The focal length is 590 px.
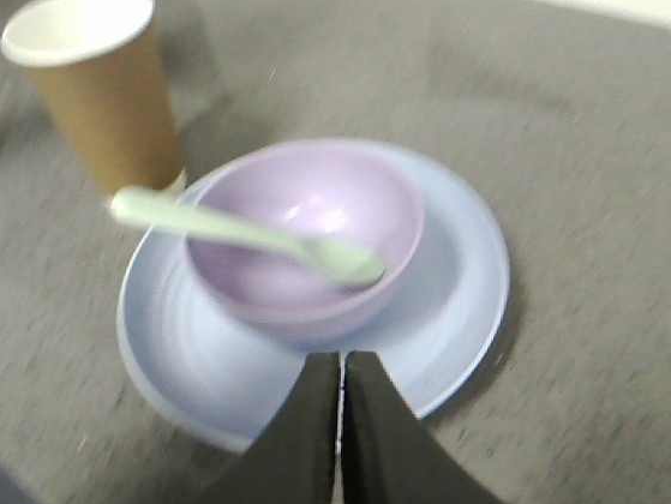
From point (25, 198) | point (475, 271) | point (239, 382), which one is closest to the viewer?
point (239, 382)

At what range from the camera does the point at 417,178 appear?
0.411 metres

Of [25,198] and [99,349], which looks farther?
[25,198]

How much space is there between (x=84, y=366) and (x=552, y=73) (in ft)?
1.468

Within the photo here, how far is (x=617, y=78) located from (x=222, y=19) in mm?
405

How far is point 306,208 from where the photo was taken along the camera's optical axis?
401mm

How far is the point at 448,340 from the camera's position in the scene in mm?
344

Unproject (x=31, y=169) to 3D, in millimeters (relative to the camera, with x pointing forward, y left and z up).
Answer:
(505, 252, 68)

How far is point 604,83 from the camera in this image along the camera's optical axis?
0.517m

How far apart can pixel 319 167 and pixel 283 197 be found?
3.1cm

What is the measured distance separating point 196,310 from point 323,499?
0.315 metres

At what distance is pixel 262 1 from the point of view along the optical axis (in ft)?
2.219

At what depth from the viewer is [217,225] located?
0.348 m

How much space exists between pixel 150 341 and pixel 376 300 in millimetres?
137

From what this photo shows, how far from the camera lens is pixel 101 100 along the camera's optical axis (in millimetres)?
371

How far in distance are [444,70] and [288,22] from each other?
0.623 ft

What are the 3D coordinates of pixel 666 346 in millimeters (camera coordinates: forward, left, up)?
(336, -186, -53)

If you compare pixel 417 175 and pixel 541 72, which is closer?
pixel 417 175

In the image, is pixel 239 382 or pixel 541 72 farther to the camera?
pixel 541 72

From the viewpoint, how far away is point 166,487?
12.25 inches

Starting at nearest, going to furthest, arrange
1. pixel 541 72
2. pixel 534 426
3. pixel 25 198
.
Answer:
pixel 534 426 → pixel 25 198 → pixel 541 72

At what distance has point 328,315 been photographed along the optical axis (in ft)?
0.971

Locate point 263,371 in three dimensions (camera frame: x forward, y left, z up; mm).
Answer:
(343, 41, -69)
